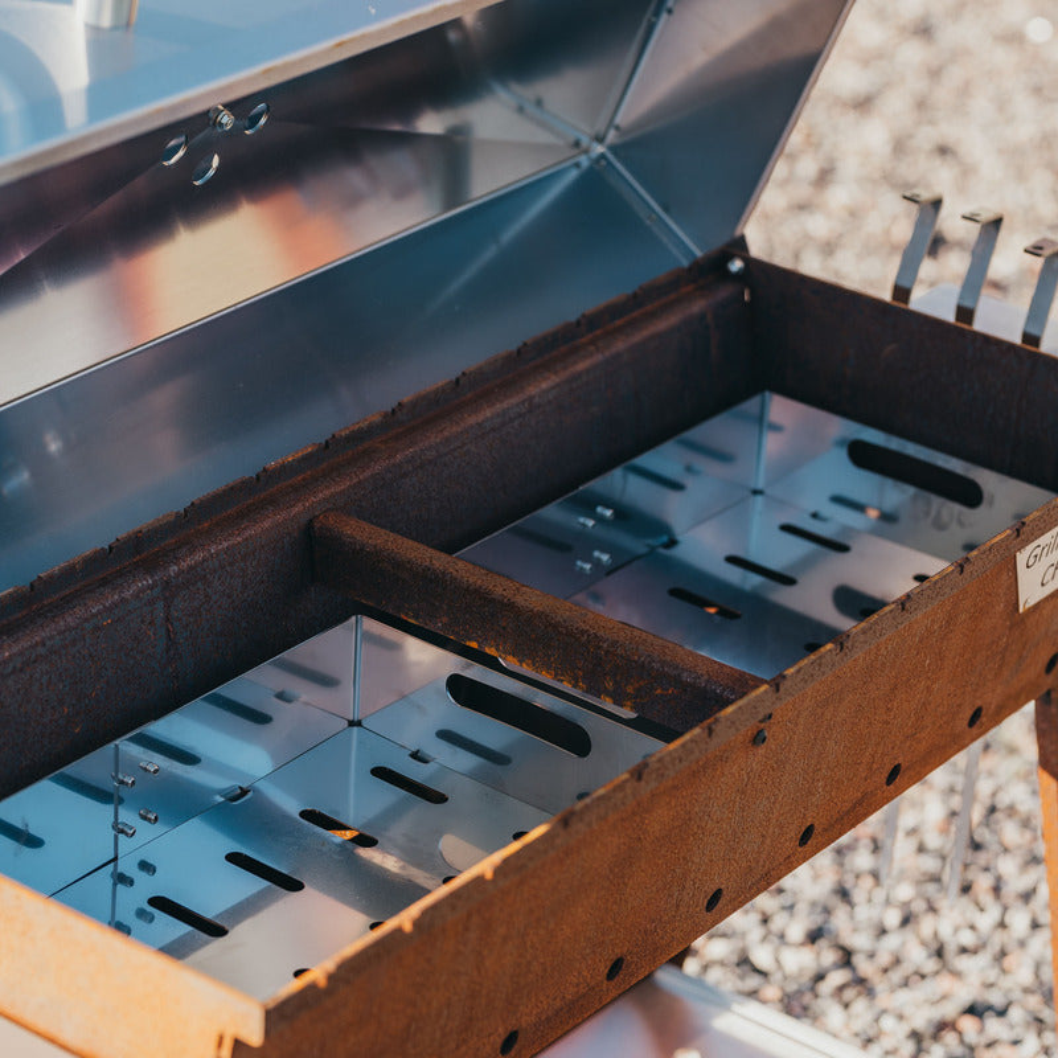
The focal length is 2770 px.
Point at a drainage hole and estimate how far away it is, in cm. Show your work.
Position in the image: (187, 917)
Edges: (150, 898), (225, 934)
Size in the image = sqrt((225 - 150)**2 + (934 - 898)**2) = 83 px
True size ~ 4.5 cm
Distance from the camera = focal length * true size / size in the image = 2770 * 4.5 / 83 = 150.2 cm
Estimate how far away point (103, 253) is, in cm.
156.1
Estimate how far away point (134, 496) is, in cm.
156.7
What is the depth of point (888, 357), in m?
1.887
